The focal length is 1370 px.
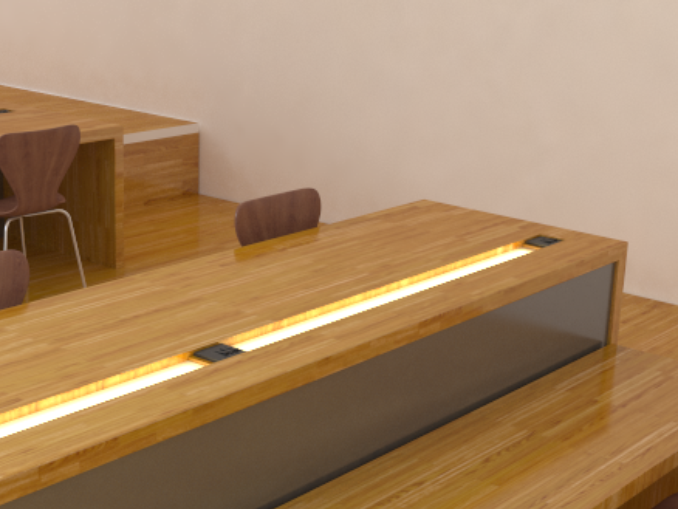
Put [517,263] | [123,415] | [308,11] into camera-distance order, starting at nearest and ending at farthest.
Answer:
1. [123,415]
2. [517,263]
3. [308,11]

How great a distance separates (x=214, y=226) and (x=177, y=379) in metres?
3.75

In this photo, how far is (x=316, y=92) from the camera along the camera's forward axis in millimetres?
6634

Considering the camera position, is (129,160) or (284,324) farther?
(129,160)

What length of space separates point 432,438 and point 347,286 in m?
0.46

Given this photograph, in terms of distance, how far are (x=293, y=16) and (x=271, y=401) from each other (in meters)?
3.98

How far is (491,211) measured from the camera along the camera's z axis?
20.1 feet

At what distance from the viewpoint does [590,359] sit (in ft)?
13.2

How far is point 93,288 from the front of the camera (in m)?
3.47

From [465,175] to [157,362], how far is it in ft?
11.2

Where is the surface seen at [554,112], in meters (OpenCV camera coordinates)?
(0.92, -0.60, 5.84)

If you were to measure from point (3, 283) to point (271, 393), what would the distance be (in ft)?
2.93

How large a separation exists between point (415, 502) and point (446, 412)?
508mm

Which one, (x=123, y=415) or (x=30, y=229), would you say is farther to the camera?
(x=30, y=229)

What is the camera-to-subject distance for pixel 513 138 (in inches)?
236

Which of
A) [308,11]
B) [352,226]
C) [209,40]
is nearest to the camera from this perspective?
[352,226]

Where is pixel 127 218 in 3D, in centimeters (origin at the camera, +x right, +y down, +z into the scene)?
(-102, -17, 665)

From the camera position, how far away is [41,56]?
784 centimetres

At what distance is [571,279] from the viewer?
12.9 feet

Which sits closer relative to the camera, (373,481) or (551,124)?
(373,481)

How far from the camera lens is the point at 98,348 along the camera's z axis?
9.94 feet

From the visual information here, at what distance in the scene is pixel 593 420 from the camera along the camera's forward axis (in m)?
3.57

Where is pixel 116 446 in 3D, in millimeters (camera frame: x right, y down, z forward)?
(-417, 361, 2573)
